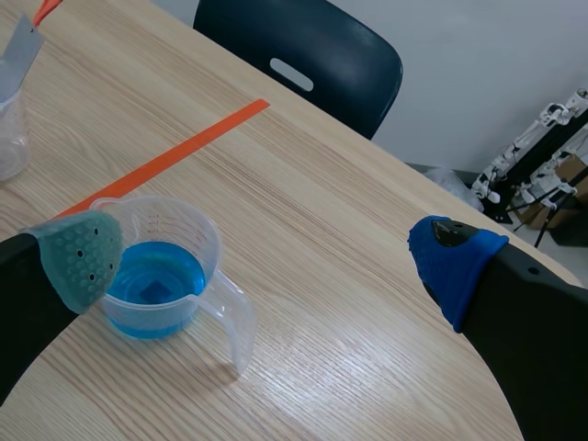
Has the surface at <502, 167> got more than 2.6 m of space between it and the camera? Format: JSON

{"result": false}

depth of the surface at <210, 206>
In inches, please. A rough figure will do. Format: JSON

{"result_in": 16}

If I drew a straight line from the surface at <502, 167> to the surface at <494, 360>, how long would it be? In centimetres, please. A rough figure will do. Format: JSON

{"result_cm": 185}

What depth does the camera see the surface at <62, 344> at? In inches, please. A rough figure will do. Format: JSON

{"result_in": 11}

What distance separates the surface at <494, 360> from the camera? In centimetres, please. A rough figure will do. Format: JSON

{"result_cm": 9}

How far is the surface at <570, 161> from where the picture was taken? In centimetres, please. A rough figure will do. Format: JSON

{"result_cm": 165}

